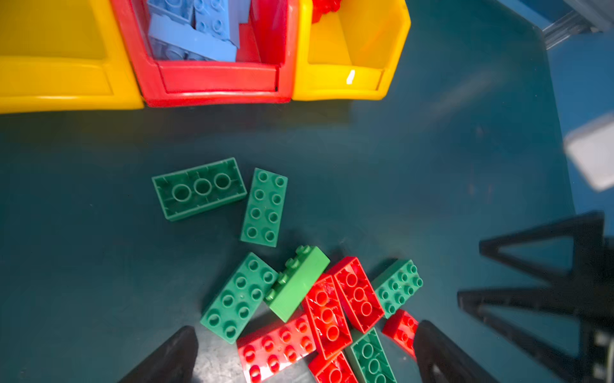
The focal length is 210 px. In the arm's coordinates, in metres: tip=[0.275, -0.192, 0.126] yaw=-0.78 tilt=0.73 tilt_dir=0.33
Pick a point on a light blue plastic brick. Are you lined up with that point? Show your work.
Light blue plastic brick: at (216, 12)
Where the gripper would land if lowered straight down: (258, 287)
Offset right in the image ≈ -0.046 m
Offset up in the image ≈ 0.212 m
Image right, in the arm's axes = (cos(yaw), sin(yaw)) = (cos(-0.78), sin(-0.78)) = (0.711, -0.703)
Image up, in the arm's axes = (-sin(yaw), cos(yaw)) = (0.703, 0.711)
Move = offset right × image right + offset up × image up = -0.046 × (0.711, -0.703) + 0.212 × (0.703, 0.711) = (0.116, 0.183) m
Goal = tip + move = (0.275, -0.192) + (0.116, 0.183) = (0.391, -0.009) m
Distance to move = √(0.116² + 0.183²) = 0.217 m
Lined up (within 0.02 m)? 0.217 ≥ 0.02, so no
